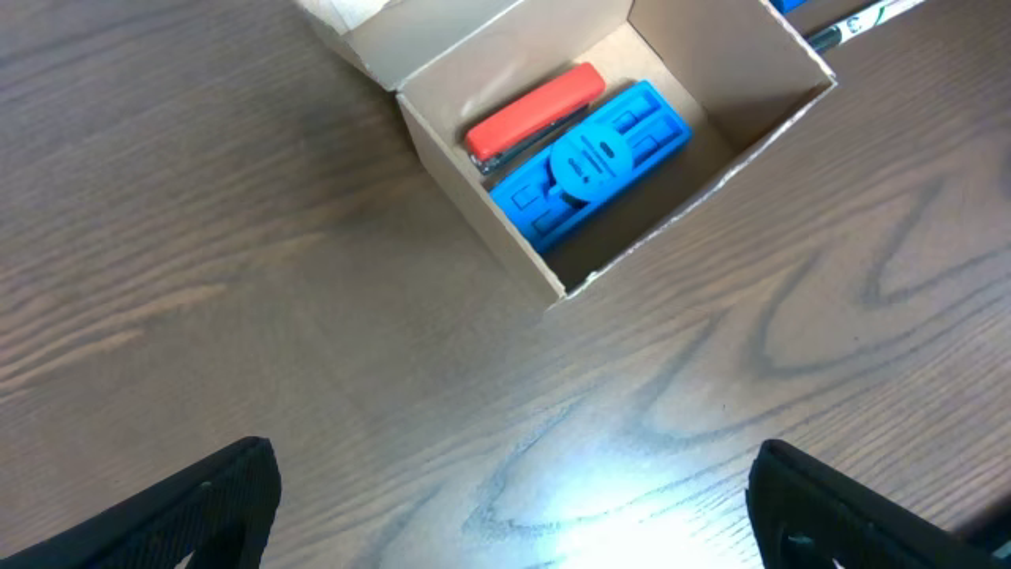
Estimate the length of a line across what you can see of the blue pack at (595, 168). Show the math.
Actual span ≈ 5.1 cm
Edge pixels: (568, 133), (615, 195)
Span in pixels = √((615 − 568)² + (195 − 133)²) = 78 px
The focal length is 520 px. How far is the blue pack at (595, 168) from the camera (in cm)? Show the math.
Distance = focal length × actual span ÷ span in pixels = 520 × 5.1 ÷ 78 = 34.0 cm
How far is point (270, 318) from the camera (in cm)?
34.1
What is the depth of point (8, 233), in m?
0.343
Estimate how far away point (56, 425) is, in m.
0.326
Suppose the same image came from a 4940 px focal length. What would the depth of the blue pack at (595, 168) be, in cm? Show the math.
Distance = focal length × actual span ÷ span in pixels = 4940 × 5.1 ÷ 78 = 323.0 cm
